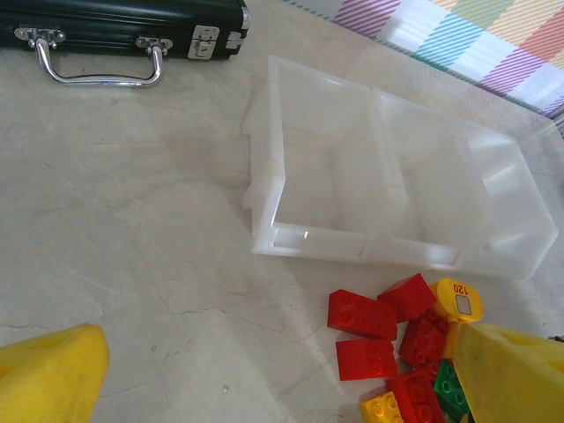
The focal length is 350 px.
**Question:** If the metal handle were moved to the other side of the yellow lego near 381,409, which way would it travel in the picture, left or right?
**Answer:** right

**Question:** If you traced a finger across the picture starting from its right side, would it hit the green lego near 449,392 after the metal handle?
**Answer:** no

**Question:** Turned upside down by a half turn, would the image show the black hard case near 94,25 in its left half?
**Answer:** no

**Question:** Would the horizontal pixel coordinate of the centre be larger than that of the green lego near 449,392?
**Answer:** no

**Question:** Which way, left or right, should a helper shove the yellow lego near 381,409, as seen by the camera, so the gap between it and the gripper shrinks?
**Answer:** left

